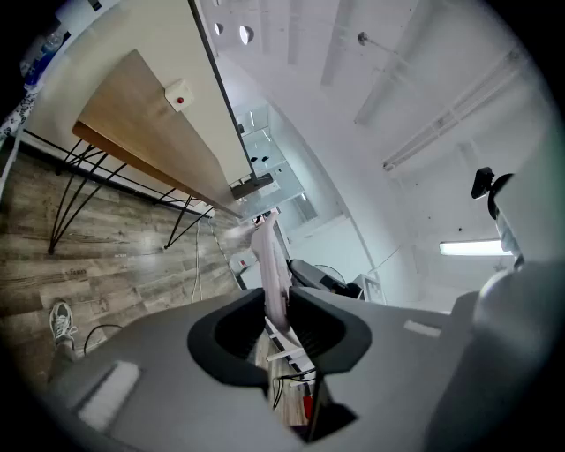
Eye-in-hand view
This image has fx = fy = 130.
sensor-to-spot at (163, 284) distance - 0.75 m
sensor-to-spot at (372, 207) distance - 2.19 m
sensor-to-spot at (395, 191) distance - 2.21 m
sensor-to-spot at (329, 259) distance - 2.16 m
sensor-to-spot at (201, 272) distance - 1.29 m
